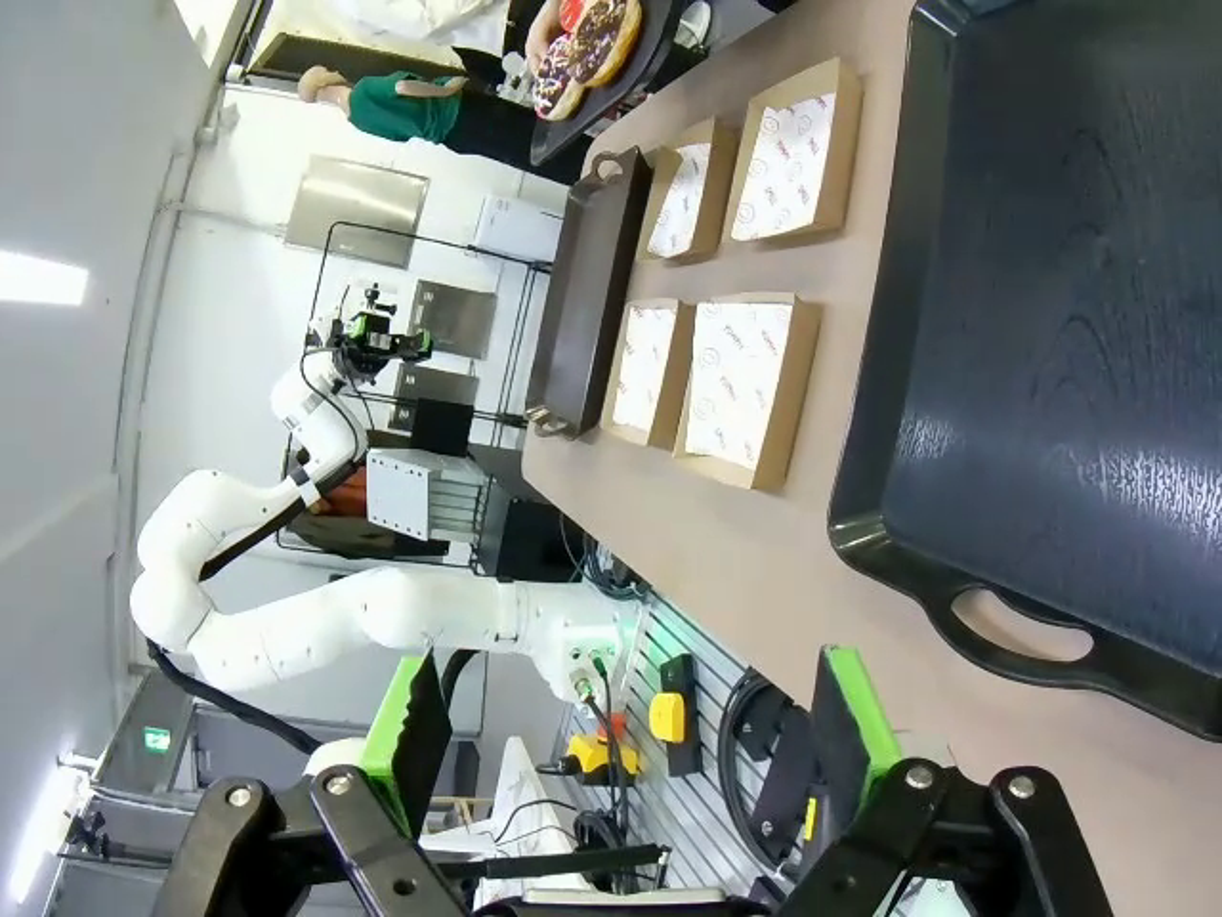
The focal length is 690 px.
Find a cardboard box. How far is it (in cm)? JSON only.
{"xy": [770, 415], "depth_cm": 48.1}
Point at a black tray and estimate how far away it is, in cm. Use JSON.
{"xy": [583, 256], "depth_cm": 101.7}
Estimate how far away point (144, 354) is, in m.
3.334
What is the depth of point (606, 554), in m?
1.070
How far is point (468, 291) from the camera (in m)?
4.272
